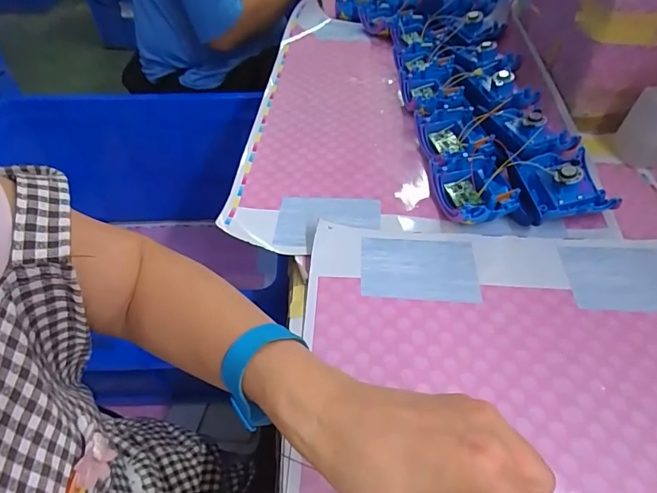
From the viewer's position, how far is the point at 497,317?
380mm

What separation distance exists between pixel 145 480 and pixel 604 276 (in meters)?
0.46

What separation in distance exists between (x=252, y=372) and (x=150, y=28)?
0.84m

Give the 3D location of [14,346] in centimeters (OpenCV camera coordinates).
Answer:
(-14.6, 4.6, 19.7)

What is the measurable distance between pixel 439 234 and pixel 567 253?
12.4cm

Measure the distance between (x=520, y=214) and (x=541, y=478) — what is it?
0.28 m

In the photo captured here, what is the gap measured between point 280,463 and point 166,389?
1.842 feet

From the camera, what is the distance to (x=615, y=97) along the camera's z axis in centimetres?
52.2

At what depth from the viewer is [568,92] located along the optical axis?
0.53 metres

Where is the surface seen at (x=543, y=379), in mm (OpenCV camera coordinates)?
(169, 105, 345)

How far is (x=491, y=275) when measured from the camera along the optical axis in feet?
1.34

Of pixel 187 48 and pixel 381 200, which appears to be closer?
pixel 381 200

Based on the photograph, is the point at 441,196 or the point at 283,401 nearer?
the point at 283,401

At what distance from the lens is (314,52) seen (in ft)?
2.31

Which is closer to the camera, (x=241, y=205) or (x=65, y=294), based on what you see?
(x=65, y=294)

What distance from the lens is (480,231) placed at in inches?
17.42

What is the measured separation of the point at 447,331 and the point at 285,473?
17.1cm

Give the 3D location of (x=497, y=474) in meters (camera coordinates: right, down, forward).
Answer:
(0.070, 0.095, 0.184)

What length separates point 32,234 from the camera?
0.698ft

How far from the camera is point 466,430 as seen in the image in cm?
19.7

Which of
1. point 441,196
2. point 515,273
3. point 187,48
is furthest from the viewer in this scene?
point 187,48

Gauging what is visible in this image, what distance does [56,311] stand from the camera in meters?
0.23

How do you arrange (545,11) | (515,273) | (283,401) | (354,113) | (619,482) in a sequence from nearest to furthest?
(283,401) → (619,482) → (515,273) → (354,113) → (545,11)
